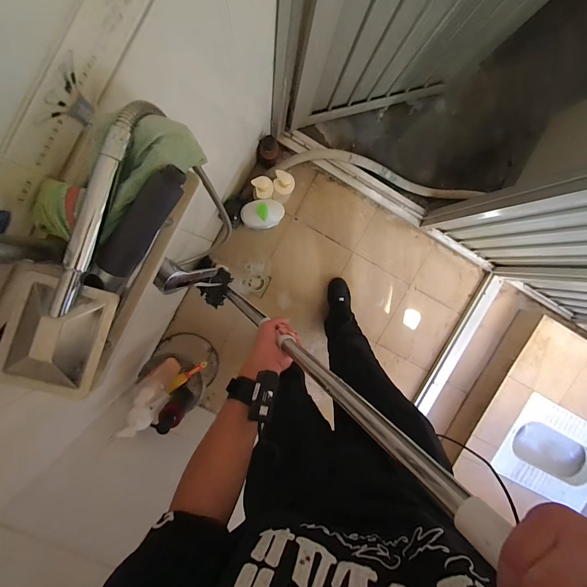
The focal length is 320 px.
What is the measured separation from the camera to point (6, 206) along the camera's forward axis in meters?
0.290

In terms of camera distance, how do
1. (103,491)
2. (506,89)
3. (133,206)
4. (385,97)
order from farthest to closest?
(506,89)
(385,97)
(103,491)
(133,206)

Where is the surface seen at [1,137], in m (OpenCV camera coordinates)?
(-0.233, -0.124, 0.255)

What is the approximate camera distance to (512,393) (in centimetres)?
137.3

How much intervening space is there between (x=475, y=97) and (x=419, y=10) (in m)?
0.802

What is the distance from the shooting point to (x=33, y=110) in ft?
0.876

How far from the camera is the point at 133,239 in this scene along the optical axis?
303 millimetres

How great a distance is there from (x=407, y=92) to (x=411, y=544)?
141.9cm

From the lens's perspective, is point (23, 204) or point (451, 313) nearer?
point (23, 204)

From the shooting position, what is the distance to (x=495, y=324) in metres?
1.477

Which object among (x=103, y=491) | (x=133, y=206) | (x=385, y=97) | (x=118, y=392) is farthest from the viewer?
(x=385, y=97)

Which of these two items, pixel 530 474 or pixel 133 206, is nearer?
pixel 133 206

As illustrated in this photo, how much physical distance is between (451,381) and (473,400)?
0.112 meters

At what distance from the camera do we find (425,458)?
0.269 meters

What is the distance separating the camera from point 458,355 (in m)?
1.460

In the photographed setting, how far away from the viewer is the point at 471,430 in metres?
1.367

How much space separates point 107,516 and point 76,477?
0.099 meters

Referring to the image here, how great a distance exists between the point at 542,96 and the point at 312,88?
1.050 metres

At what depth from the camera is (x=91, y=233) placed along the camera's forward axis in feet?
0.914

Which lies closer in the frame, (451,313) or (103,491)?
(103,491)

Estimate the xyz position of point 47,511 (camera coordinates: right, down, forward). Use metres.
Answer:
(-0.457, 0.404, 0.594)

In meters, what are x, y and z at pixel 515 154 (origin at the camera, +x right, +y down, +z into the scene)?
(0.979, -0.613, 1.413)

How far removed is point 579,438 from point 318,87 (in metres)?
1.885
